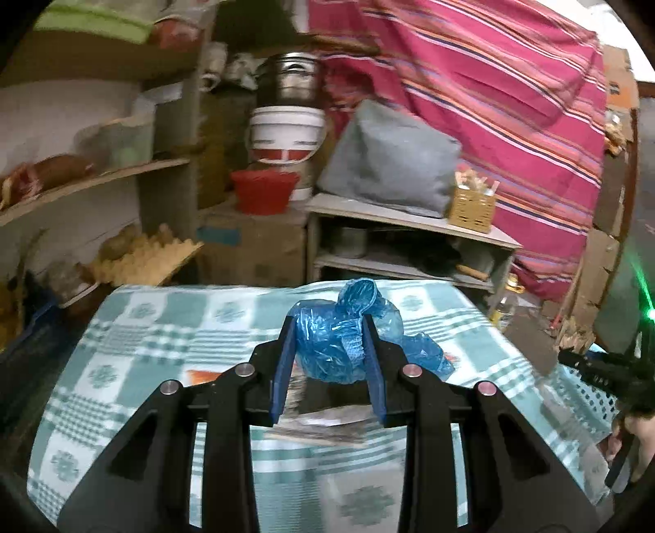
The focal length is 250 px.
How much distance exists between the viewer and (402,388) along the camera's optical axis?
0.222 feet

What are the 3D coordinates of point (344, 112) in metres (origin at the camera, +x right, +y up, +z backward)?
(0.080, 0.675, -1.006)

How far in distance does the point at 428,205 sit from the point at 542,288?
1.133 m

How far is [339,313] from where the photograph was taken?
0.127 metres

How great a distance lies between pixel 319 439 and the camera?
0.208 meters

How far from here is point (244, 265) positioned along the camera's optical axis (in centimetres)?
75.1

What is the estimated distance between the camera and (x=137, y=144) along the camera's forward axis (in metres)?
0.445

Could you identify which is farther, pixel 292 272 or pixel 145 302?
pixel 292 272

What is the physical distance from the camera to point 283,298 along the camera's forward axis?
41.3 cm

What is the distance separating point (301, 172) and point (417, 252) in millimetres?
538

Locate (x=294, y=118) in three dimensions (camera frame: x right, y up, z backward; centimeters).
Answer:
(-12.0, 51.9, -80.9)

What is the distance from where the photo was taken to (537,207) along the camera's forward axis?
961 mm

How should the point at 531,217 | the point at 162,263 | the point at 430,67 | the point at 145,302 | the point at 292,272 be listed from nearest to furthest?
1. the point at 145,302
2. the point at 162,263
3. the point at 292,272
4. the point at 430,67
5. the point at 531,217

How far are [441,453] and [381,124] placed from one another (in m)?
0.901

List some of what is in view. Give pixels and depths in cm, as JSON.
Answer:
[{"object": "striped pink cloth", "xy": [511, 102], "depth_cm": 78.8}, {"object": "grey cushion", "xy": [389, 164], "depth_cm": 79.2}, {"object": "red bowl", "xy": [264, 190], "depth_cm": 73.4}, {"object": "wicker box", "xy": [470, 208], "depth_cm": 73.9}, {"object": "green-checked tablecloth", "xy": [163, 327], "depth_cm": 31.7}, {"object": "crumpled blue plastic bag", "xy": [340, 340], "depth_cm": 11.4}]

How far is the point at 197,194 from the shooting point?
701 mm

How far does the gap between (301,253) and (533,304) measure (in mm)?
1649

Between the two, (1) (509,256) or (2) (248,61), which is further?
(2) (248,61)
